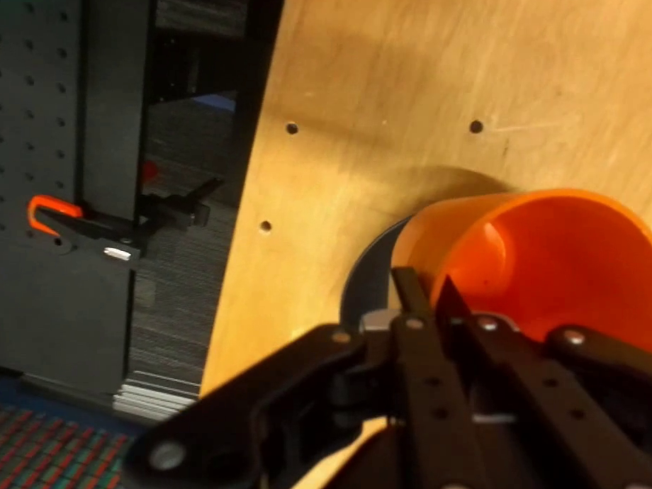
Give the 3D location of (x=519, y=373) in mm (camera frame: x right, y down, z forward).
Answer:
(37, 25, 99)

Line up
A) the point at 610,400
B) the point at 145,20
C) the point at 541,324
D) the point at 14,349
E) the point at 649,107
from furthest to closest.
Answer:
the point at 14,349 → the point at 145,20 → the point at 649,107 → the point at 541,324 → the point at 610,400

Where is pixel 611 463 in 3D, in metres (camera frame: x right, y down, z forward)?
(0.041, 0.031, 0.074)

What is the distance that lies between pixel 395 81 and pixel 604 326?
0.23m

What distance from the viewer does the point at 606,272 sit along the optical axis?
18.7 centimetres

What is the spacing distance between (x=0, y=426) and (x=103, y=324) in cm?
121.9

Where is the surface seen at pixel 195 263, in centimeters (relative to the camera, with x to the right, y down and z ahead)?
(-33.2, 5.0, 132.3)

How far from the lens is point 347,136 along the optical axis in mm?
379

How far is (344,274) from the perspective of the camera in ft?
1.37

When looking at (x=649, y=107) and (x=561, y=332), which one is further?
(x=649, y=107)

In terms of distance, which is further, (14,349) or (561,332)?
(14,349)

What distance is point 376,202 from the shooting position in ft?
1.29

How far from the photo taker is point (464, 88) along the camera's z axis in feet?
1.17

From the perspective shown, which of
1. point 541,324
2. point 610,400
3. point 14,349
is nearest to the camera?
point 610,400

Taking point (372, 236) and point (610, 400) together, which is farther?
point (372, 236)

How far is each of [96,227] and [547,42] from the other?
0.37 metres

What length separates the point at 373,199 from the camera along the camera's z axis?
392 mm

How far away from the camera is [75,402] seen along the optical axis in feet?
5.12

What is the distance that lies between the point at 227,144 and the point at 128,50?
0.81 m

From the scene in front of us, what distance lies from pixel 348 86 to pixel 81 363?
14.50 inches

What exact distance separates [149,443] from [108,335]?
44.4 cm

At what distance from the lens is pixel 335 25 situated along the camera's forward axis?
35.3 centimetres

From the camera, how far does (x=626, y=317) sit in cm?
17.8
